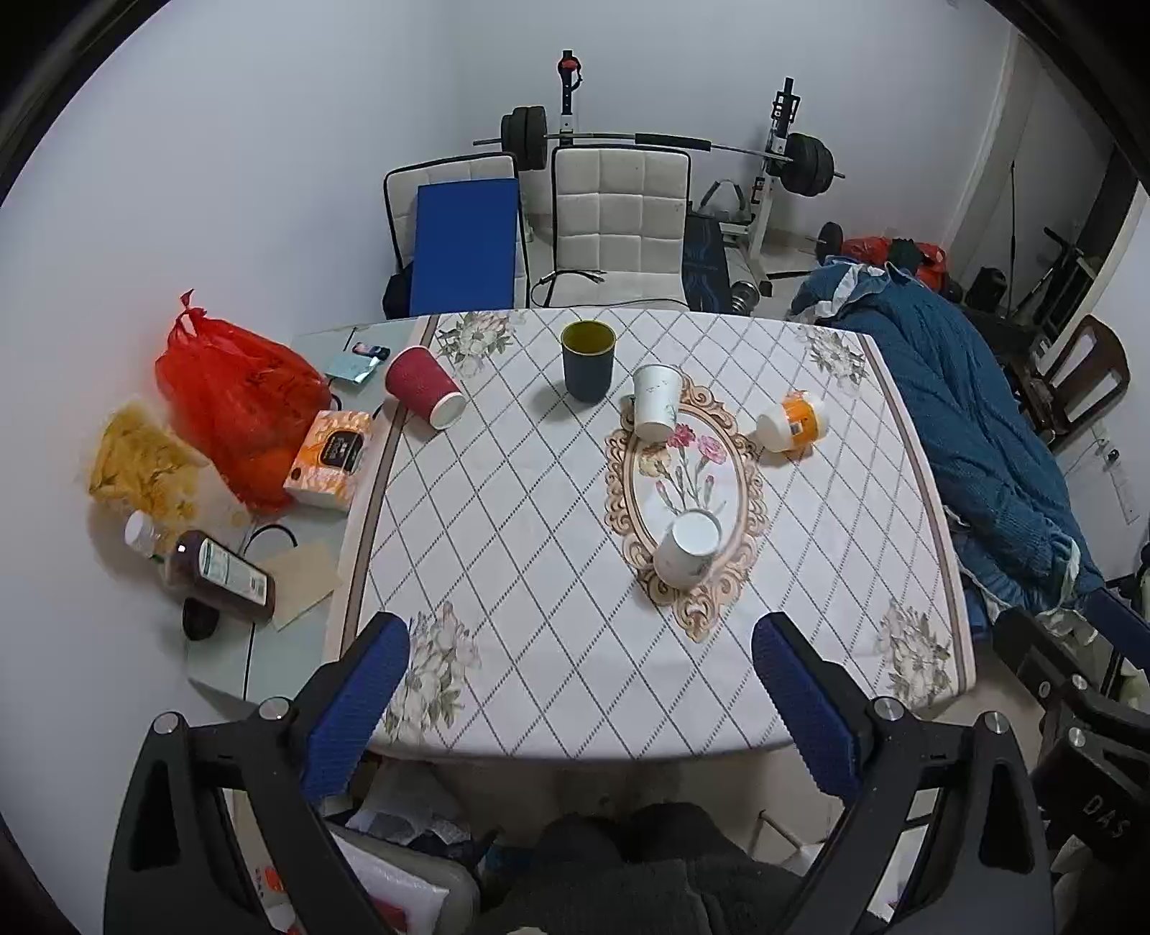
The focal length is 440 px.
The white paper cup at pixel [656, 381] reaches the dark green cup at pixel [589, 342] after moving, by the camera's directions, 90 mm to the left, 58 mm up and 14 mm forward.
If the robot picked up the crinkled red plastic bag at pixel [245, 397], it would carry it to the dark green cup at pixel [589, 342] by moving it to the right in the frame.
